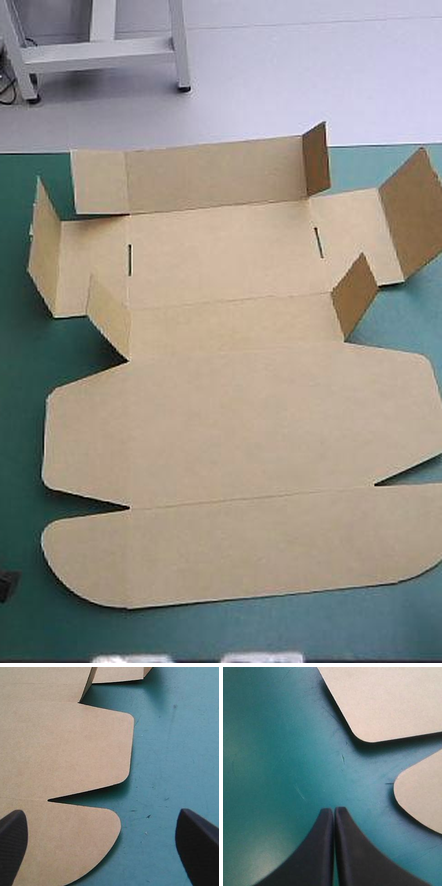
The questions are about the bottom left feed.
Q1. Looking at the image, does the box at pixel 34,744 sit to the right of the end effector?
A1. No.

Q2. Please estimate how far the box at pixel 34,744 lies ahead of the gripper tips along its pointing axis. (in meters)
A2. That'd be 0.239 meters.

